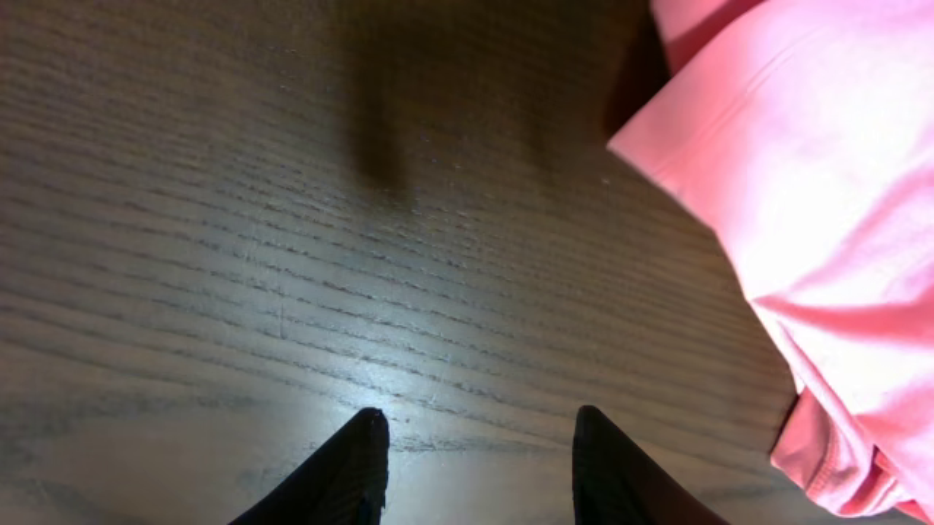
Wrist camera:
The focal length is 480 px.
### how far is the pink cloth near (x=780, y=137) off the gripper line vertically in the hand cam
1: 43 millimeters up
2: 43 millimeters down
1

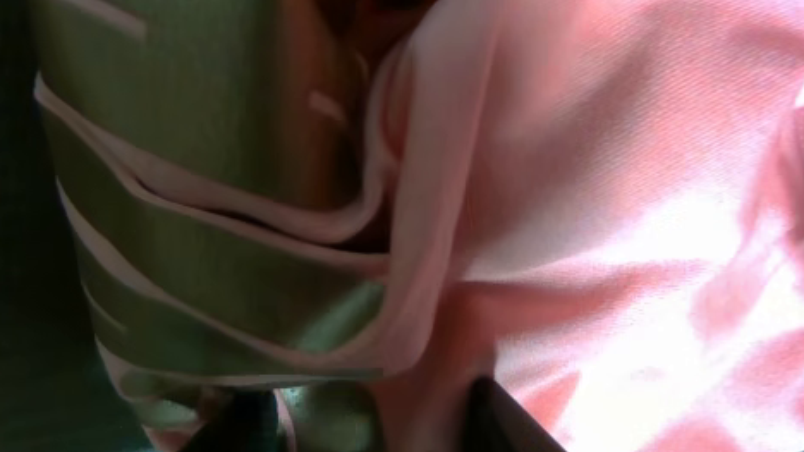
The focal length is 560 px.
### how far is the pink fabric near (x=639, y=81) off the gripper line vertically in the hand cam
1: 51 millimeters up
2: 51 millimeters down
1

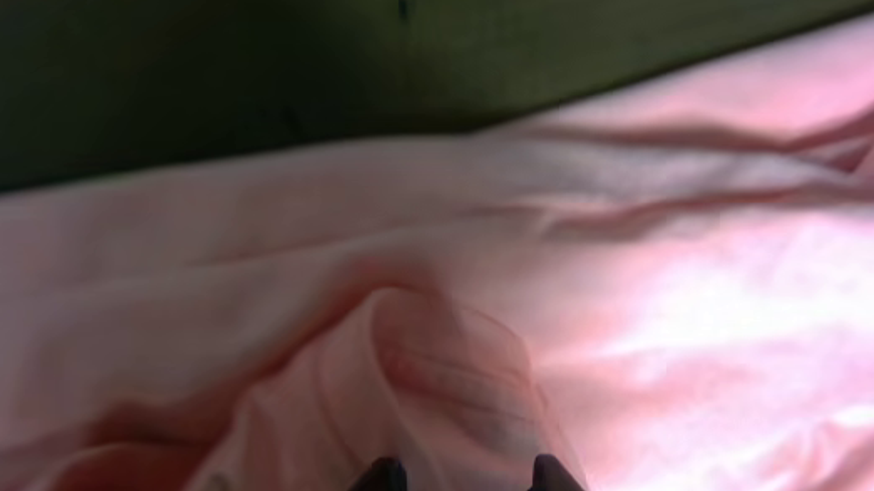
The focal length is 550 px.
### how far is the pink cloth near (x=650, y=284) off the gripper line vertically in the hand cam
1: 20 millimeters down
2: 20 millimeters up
2

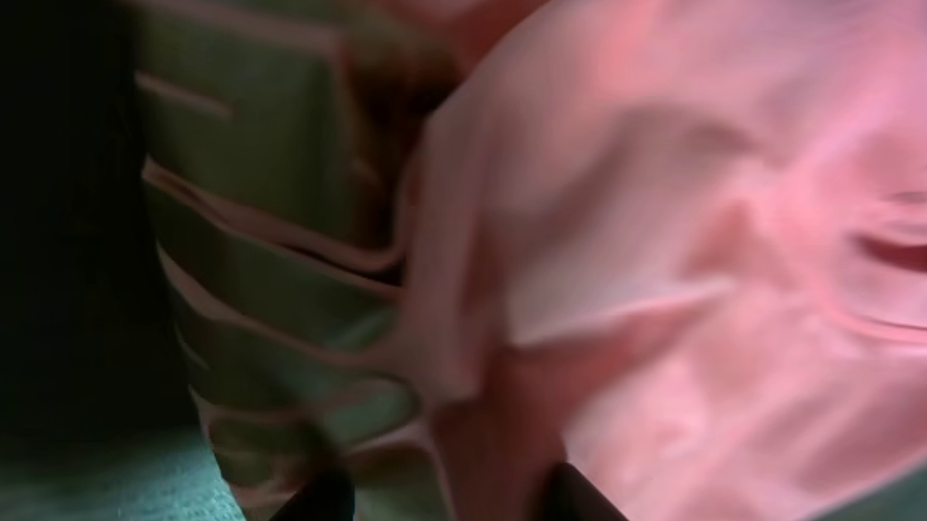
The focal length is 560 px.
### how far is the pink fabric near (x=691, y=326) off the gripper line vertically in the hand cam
11 millimeters up

